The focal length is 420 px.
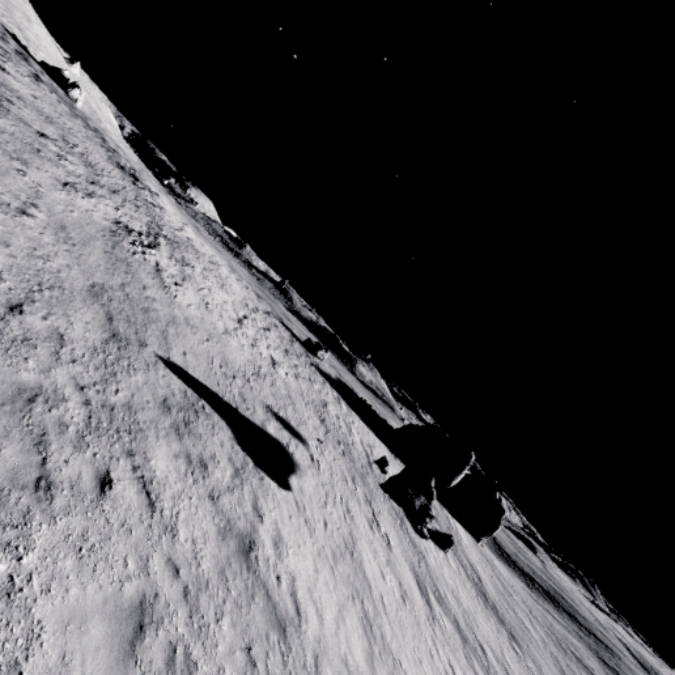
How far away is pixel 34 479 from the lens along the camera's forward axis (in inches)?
248

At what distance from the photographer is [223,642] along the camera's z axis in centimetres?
745

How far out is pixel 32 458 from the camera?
652 centimetres

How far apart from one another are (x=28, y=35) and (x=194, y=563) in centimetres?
7675

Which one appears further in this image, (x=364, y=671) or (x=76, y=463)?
(x=364, y=671)

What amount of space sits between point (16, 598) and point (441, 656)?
17.7 meters

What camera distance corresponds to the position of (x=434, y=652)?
16816 millimetres

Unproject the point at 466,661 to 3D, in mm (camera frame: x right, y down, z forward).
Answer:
(6055, 15276, 19683)

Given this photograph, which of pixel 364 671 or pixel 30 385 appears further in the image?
pixel 364 671

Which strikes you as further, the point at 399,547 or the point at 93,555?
the point at 399,547

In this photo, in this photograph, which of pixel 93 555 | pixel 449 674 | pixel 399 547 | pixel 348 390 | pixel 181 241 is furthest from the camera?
pixel 348 390

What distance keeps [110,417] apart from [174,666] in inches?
188

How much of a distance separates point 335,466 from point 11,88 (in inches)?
865

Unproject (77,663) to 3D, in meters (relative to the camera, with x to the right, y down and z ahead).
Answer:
(-3.23, 4.06, 5.18)

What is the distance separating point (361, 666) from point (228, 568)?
17.4 ft

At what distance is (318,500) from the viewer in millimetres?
16413

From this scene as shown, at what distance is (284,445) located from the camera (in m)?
17.1

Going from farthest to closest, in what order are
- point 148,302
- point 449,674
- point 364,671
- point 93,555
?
point 449,674 > point 148,302 > point 364,671 > point 93,555

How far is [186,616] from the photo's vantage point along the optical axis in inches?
280

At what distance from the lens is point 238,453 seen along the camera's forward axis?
13.0m

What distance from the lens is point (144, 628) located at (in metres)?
6.28

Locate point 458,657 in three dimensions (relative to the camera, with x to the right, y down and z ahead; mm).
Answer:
(5500, 14601, 19045)

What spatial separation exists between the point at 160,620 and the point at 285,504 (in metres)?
7.09
